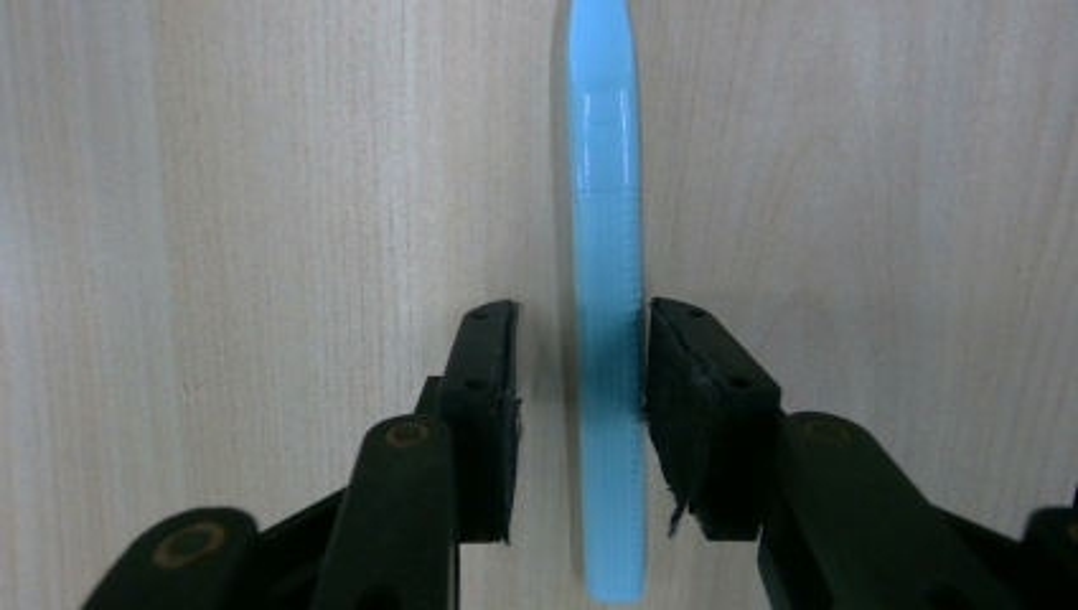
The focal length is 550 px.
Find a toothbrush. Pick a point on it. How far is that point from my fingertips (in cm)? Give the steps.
Where the fingertips would meet: pixel (586, 341), depth ≈ 11.4 cm
Toothbrush: pixel (601, 69), depth ≈ 9.9 cm
Ahead = object depth - fingertip depth = 9.9 - 11.4 = -1.5 cm
Right of the fingertips ≈ 0.2 cm
Down from the fingertips ≈ -5.0 cm
Distance = √(ahead² + right² + down²) = √((-1.5)² + 0.2² + (-5.0)²) = 5.2 cm
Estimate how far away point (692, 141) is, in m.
0.10
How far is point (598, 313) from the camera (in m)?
0.11
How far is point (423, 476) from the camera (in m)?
0.06
